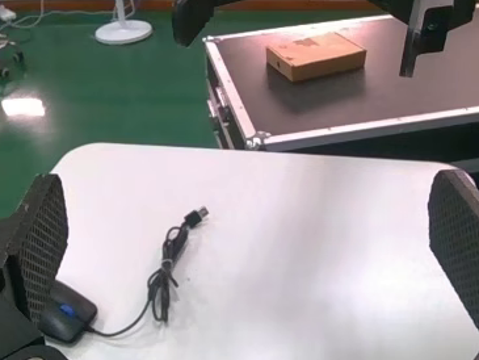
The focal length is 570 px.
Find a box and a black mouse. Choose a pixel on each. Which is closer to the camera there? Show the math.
Box: at (318, 55), depth ~ 163.4 cm
Black mouse: at (71, 310), depth ~ 58.1 cm
Compare the depths: 58.1 < 163.4
Closer to the camera: black mouse
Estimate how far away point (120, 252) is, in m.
0.670
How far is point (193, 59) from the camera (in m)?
3.131
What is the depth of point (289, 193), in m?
0.748
